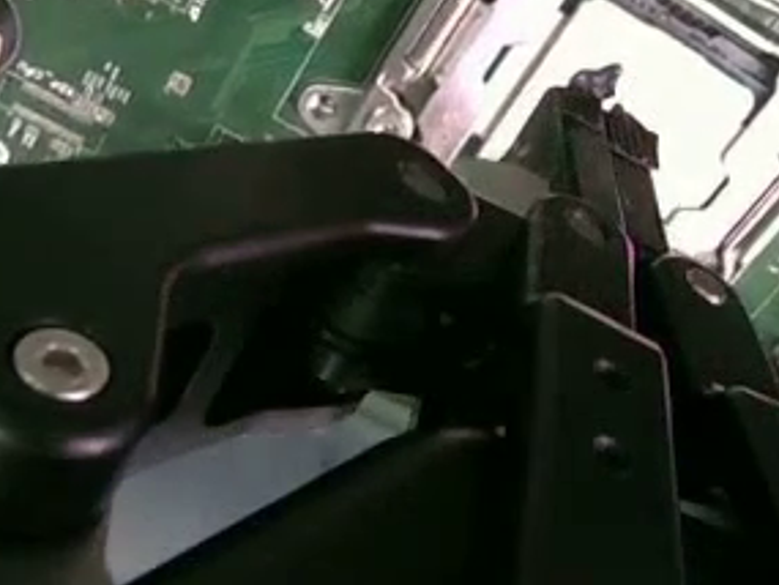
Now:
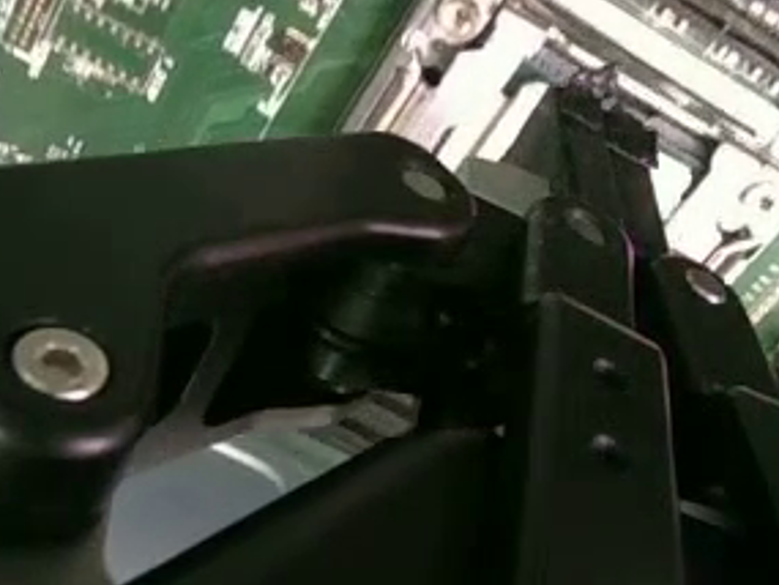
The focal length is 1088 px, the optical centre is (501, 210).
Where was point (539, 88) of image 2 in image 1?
[598, 5]
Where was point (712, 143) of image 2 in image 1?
[777, 64]
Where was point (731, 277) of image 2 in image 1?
out of view
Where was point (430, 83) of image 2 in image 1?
out of view
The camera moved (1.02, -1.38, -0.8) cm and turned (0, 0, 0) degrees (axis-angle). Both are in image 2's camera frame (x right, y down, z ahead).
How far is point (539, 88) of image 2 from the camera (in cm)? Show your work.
Match in image 1: (598, 5)
Lens distortion: small
With the camera's turn undone = (598, 5) rotated by (0, 0, 0) degrees = (598, 5)
Shift in y = 5 - 88 = -83 px
Pixels from centre = 5 - 210 = -205 px
Depth = (focal length * move down - pixels from centre * move ahead) / shift = (1088 * (-1.38) - (-205) * (-0.8)) / (-83) = (-1501.44 - 164) / (-83) = -1665.44 / (-83) = 20.1 cm
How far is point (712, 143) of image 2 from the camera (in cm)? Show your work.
Match in image 1: (777, 64)
Lens distortion: small
With the camera's turn undone = (777, 64) rotated by (0, 0, 0) degrees = (777, 64)
Shift in y = 64 - 143 = -79 px
Pixels from centre = 64 - 210 = -146 px
Depth = (focal length * move down - pixels from centre * move ahead) / shift = (1088 * (-1.38) - (-146) * (-0.8)) / (-79) = (-1501.44 - 116.8) / (-79) = -1618.24 / (-79) = 20.5 cm
